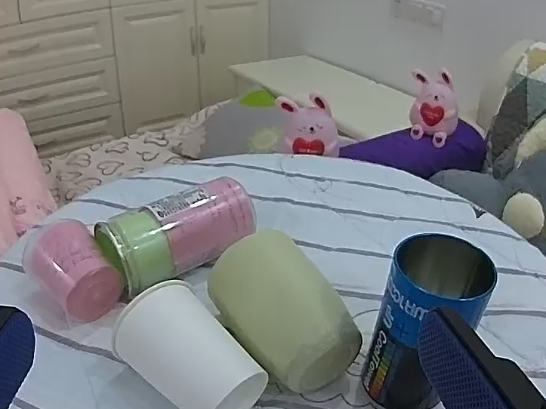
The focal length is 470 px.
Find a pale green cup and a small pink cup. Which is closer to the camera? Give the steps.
Pale green cup: at (281, 308), depth ~ 29.4 cm
Small pink cup: at (73, 272), depth ~ 34.3 cm
Comparison: 29.4 < 34.3
Closer to the camera: pale green cup
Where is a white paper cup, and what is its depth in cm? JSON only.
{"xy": [185, 353], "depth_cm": 26.5}
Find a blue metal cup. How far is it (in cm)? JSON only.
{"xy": [407, 307], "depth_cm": 23.8}
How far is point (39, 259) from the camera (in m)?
0.352
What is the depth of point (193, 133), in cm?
156.2
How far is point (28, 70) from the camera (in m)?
1.837
